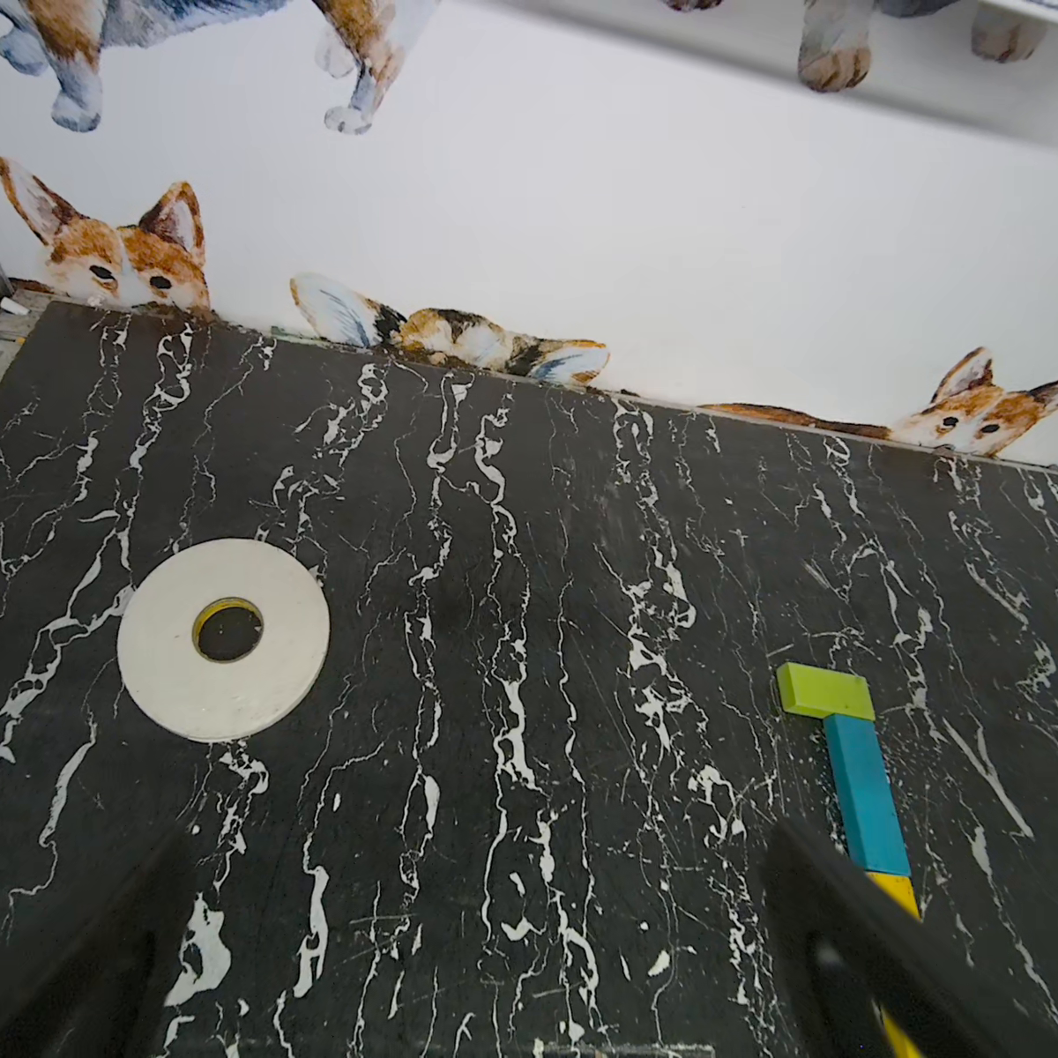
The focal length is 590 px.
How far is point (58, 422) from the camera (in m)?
0.43
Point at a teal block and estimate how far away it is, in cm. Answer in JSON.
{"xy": [854, 747], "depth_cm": 39.1}
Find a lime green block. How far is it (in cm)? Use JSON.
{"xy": [819, 692], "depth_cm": 40.9}
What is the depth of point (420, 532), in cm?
43.9
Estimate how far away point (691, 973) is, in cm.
32.1
